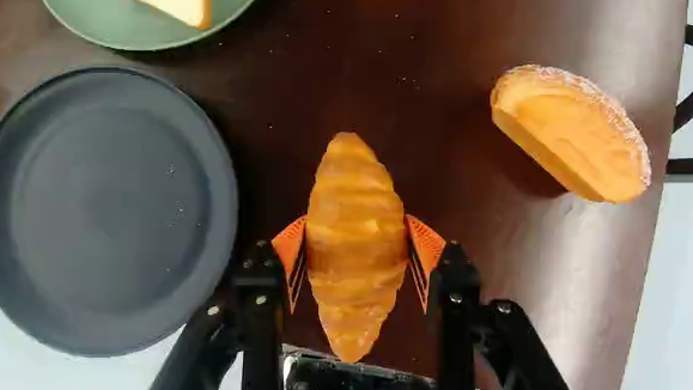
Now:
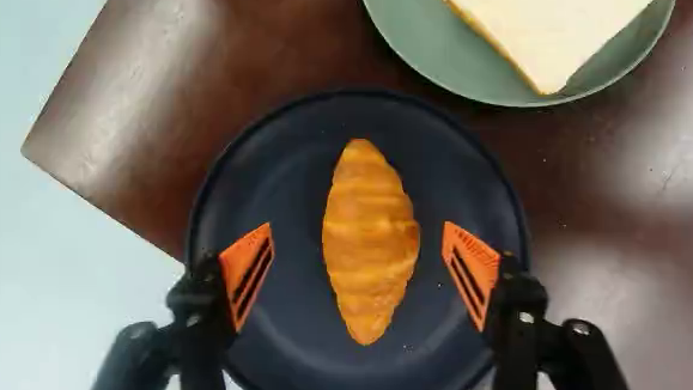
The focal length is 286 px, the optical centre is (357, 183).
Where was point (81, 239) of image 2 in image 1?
hidden
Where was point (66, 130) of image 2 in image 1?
out of view
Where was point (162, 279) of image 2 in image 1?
hidden
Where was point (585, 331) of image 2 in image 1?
on the gripper
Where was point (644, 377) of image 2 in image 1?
hidden
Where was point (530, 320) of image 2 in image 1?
on the gripper
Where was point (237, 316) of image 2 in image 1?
on the gripper
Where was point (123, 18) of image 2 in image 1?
out of view
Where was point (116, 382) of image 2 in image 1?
on the gripper
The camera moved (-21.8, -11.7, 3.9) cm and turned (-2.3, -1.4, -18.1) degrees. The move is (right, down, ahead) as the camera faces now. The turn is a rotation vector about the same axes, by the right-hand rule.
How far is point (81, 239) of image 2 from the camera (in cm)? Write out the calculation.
In image 1: hidden, so can't triangulate
Depth by eye ≈ 98.0 cm
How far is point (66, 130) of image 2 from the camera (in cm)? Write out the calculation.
In image 1: out of view, so can't triangulate
Depth by eye ≈ 23.6 cm
